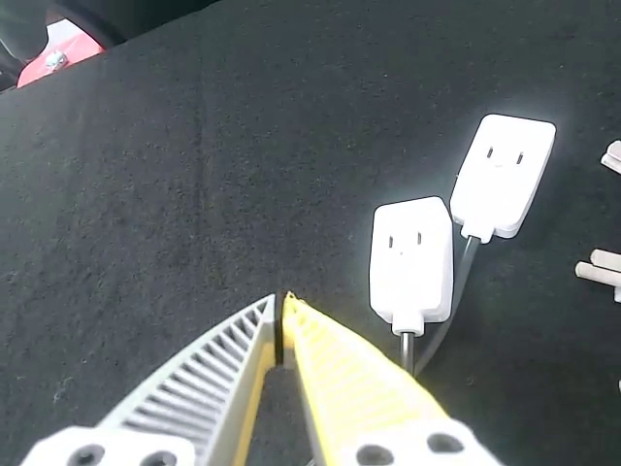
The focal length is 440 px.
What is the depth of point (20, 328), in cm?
24.9
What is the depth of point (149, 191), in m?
0.274
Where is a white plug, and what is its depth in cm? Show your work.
Location: (410, 271)
Edge pixels: (411, 201), (411, 332)
Apparent size = 332 - 201 = 131 px
Real size: about 5.5 cm
Distance from the camera = focal length * real size / apparent size = 440 * 5.5 / 131 = 18.5 cm
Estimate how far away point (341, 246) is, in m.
0.213
